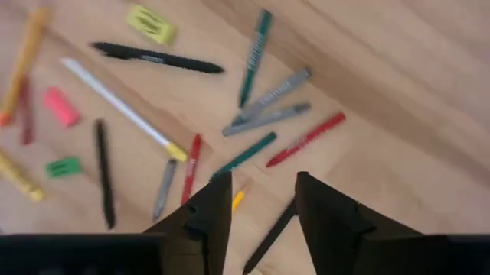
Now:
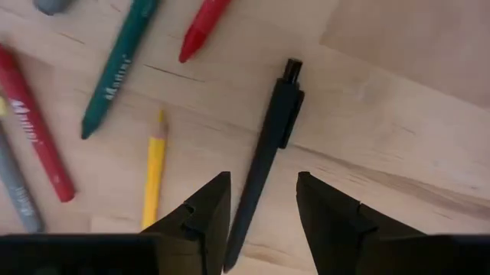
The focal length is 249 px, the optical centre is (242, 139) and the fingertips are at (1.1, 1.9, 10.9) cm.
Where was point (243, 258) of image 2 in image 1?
[256, 270]
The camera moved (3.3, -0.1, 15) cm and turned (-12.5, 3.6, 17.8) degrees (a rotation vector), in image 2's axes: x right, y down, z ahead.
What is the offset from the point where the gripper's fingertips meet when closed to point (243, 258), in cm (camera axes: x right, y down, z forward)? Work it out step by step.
Match in image 1: (256, 270)
Lens distortion: small
Without the rotation = (256, 270) rotated by (12.5, -3.6, -17.8) degrees = (268, 200)
Parallax in y = 200 - 258 = -58 px
Pixels from centre = 200 - 139 = 61 px
Depth = (focal length · move down - pixels from centre · move ahead) / parallax = (249 · (-0.1) - 61 · 15) / (-58) = (-24.9 - 915) / (-58) = -939.9 / (-58) = 16.2 cm
Right of the camera = (x - centre x) · depth / focal length = (243 - 242) · 16.2 / 249 = 0.1 cm
Down from the camera = (y - centre y) · depth / focal length = (258 - 139) · 16.2 / 249 = 7.7 cm
Offset = (right, down, depth) - fingertips = (0.1, 7.7, 16.2) - (1.1, 1.9, 10.9) = (-1.0, 5.8, 5.3) cm
Would the fingertips close on that exact spot? no
